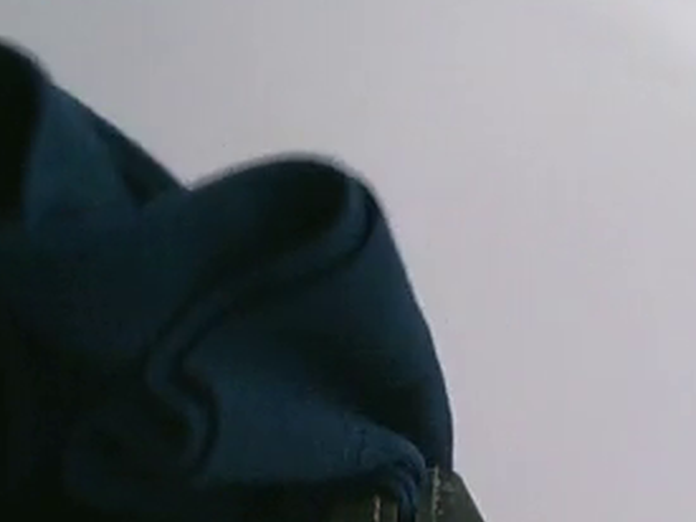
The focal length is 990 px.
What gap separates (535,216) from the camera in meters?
0.457

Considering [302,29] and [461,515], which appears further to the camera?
[302,29]

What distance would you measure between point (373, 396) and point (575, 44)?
1.061ft

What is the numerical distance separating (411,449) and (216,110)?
30.7 centimetres

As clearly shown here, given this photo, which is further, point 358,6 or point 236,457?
point 358,6

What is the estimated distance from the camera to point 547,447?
0.497 meters

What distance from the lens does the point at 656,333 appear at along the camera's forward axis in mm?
479

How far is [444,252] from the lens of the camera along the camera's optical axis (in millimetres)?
460

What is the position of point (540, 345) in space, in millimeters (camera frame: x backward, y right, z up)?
(-478, 94, -42)

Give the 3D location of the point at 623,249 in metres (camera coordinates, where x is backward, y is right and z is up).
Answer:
(-0.464, 0.131, 0.005)

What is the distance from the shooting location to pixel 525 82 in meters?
0.436

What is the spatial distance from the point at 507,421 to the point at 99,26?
0.854 ft

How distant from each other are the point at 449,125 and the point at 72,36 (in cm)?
15.8

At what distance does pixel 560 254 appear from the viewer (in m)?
0.463

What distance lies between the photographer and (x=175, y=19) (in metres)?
0.411

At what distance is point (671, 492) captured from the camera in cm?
51.0

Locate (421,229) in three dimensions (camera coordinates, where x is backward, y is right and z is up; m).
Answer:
(-0.455, 0.034, 0.014)

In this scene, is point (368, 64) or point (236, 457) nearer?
point (236, 457)

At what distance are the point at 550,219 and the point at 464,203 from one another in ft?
0.136

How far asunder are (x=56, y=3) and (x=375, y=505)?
334mm

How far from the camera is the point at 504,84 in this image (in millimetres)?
435
